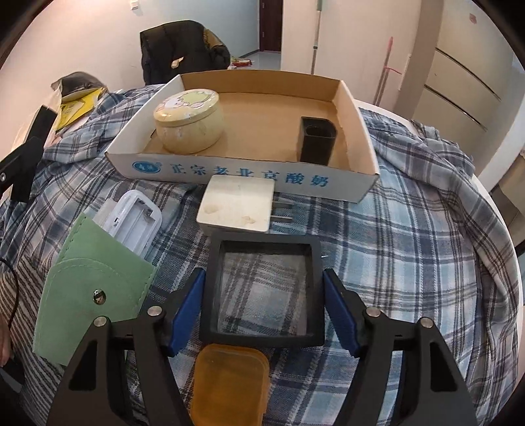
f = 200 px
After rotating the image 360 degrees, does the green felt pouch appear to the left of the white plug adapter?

Yes

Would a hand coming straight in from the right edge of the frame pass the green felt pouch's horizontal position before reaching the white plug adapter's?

No

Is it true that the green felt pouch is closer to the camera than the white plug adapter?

Yes

